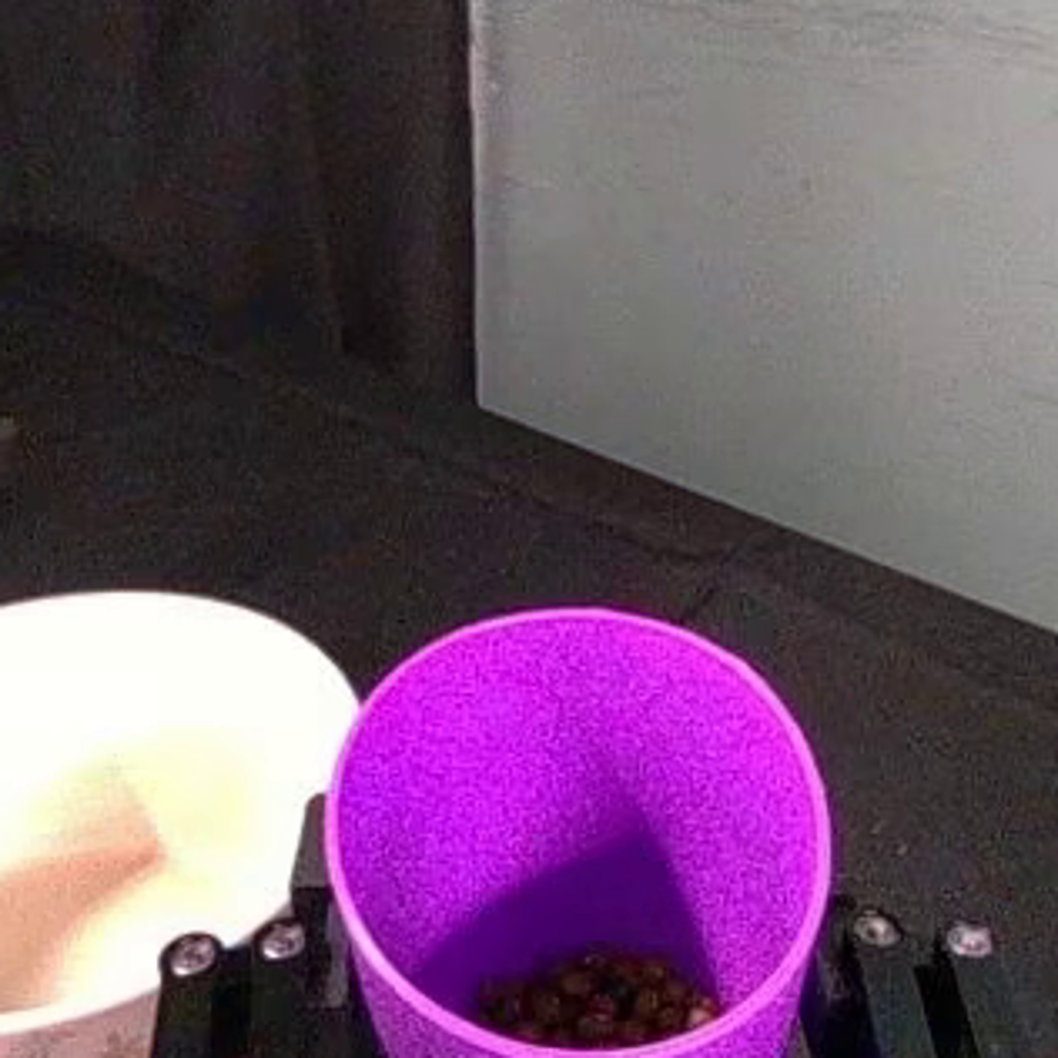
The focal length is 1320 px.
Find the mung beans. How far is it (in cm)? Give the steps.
Pixel: (597, 1002)
Edges: (480, 1002), (714, 1002)
Size in pixels = 714 - 480 = 234 px
Physical size ≈ 3.0 cm
Distance from the camera = focal length · physical size / size in pixels = 1320 · 3.0 / 234 = 16.9 cm
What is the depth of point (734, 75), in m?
0.804
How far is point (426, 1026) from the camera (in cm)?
12.0
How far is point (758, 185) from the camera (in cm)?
81.5
